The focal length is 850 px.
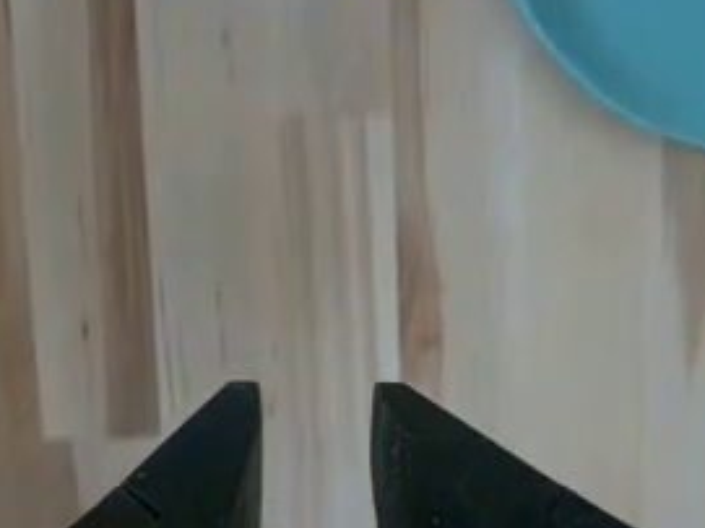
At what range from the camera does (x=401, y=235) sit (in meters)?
0.307

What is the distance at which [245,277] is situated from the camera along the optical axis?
0.993 feet

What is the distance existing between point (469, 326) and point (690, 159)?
9.7 centimetres

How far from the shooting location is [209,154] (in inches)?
11.67

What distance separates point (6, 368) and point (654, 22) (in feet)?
0.854

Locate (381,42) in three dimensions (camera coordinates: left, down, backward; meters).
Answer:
(-0.009, -0.077, -0.299)

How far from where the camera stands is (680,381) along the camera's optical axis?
32.4cm

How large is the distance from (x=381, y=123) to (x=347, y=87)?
1.7 cm

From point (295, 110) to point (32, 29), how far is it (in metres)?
0.097

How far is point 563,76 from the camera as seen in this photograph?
0.307 m

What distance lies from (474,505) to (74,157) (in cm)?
25.1

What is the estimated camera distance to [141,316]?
0.300 meters

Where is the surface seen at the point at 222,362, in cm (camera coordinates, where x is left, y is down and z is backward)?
(4.8, 3.6, -30.5)

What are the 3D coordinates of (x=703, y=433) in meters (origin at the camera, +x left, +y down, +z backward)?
(-0.128, 0.063, -0.328)

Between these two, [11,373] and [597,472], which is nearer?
[11,373]

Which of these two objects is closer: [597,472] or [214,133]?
[214,133]

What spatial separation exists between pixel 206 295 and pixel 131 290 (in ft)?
0.090

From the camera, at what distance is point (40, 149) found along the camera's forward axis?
29.0 cm

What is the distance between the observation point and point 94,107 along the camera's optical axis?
0.952ft

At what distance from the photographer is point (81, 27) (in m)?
0.287
